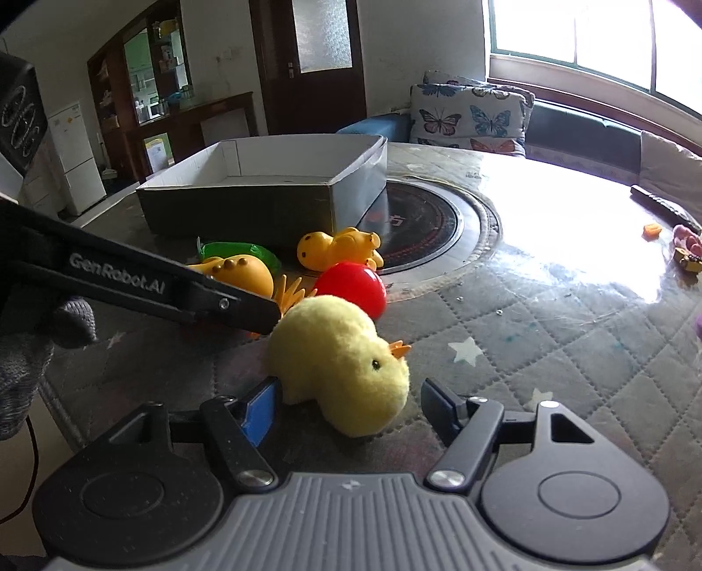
the point at (x=387, y=228) camera distance	34.7 cm.
the point at (x=333, y=468) distance to camera	16.1 cm.
depth order the point at (x=582, y=312) vs the point at (x=86, y=207) - farther	The point at (x=86, y=207).
the point at (x=475, y=99) z distance from camera	126.7 cm.
the point at (x=371, y=444) distance from viewpoint	17.0 cm.
measured distance the point at (x=333, y=468) to the point at (x=475, y=99)	166.3 cm.
